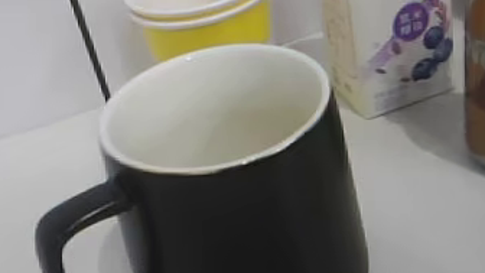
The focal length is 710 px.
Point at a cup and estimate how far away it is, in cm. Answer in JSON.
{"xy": [227, 187], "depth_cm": 21.1}
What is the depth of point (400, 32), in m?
0.354
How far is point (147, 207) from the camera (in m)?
0.222
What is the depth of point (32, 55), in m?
0.404
